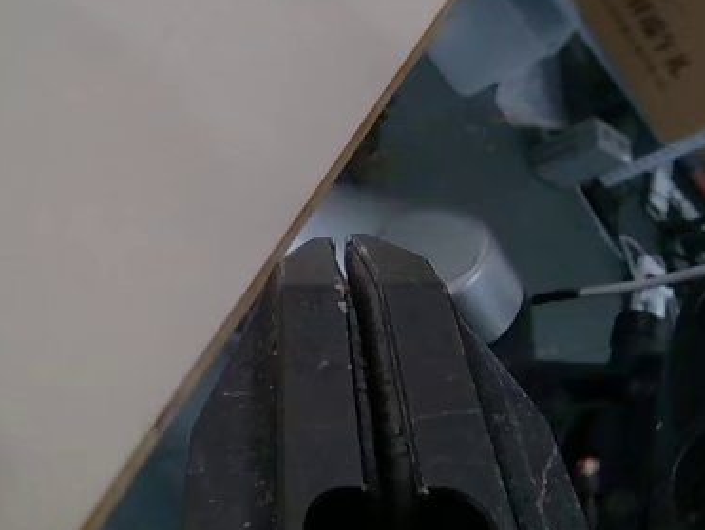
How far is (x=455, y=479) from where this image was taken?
0.063 metres

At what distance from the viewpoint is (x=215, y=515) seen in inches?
2.40

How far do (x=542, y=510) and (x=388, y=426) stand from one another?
14 millimetres

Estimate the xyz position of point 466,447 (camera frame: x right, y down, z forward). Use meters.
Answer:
(0.009, 0.015, 0.066)

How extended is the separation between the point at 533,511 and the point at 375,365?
18 mm

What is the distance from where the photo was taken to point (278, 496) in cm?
6.2

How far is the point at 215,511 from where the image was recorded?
0.061 m

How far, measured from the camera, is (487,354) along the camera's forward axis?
7.4cm

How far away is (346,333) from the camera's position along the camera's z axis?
76 millimetres

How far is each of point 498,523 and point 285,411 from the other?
19mm

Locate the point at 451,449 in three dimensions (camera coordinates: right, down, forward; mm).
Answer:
(8, 15, 65)

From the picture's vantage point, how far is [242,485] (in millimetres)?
63

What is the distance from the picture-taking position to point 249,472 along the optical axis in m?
0.064

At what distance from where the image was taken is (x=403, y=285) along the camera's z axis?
0.081 metres

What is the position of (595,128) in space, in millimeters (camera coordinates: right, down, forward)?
(376, -215, 1190)
